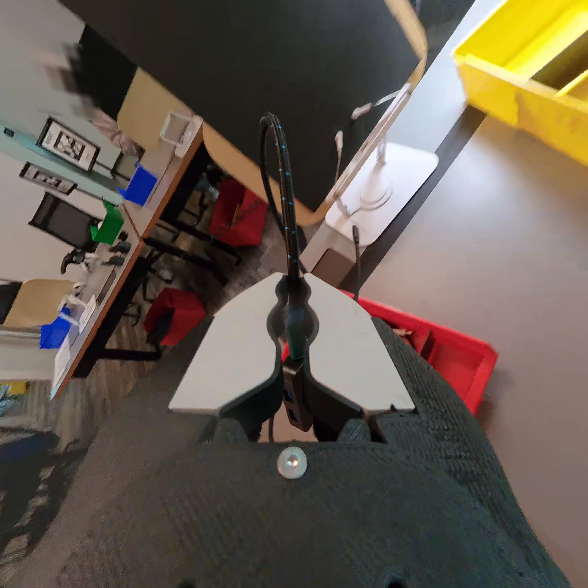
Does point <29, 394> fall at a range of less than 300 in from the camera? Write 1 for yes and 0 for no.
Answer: 1
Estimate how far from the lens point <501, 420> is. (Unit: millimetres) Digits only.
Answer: 349
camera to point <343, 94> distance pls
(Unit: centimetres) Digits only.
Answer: 37.8
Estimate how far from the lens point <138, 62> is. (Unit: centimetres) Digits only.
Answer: 30.3
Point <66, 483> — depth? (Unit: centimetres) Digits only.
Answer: 271.2
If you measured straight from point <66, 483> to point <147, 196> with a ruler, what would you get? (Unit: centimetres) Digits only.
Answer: 335.3
